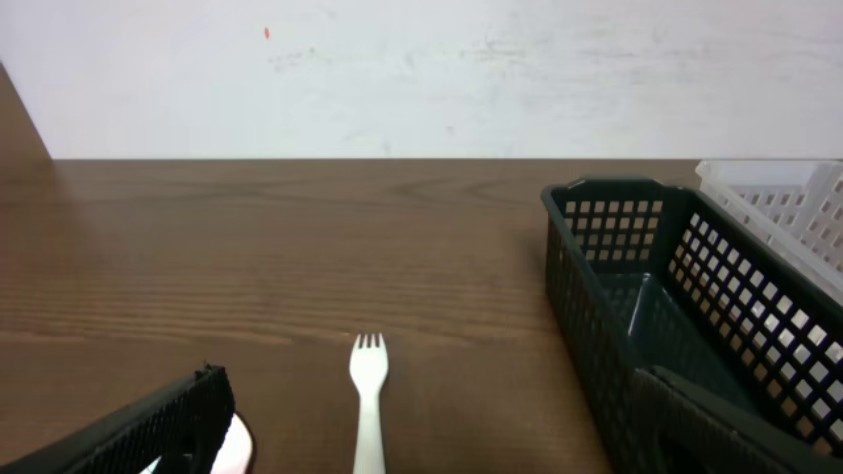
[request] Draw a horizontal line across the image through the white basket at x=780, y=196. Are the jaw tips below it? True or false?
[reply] true
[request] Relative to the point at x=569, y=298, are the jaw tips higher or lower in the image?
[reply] lower
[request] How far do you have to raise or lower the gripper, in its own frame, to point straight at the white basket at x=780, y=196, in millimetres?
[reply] 63 mm down
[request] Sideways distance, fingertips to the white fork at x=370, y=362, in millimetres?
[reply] 37 mm to the left
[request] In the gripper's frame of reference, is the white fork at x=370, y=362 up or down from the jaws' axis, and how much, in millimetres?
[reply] 133 mm down
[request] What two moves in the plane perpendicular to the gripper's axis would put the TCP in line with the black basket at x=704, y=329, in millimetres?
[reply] 207 mm to the right and 128 mm down
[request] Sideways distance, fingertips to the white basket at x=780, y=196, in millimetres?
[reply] 322 mm to the right
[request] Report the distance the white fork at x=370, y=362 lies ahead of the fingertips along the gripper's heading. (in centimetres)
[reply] roughly 15 cm
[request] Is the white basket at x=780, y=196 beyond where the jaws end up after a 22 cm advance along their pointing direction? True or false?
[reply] true
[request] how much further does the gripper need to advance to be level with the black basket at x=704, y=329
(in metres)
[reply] roughly 0.18 m
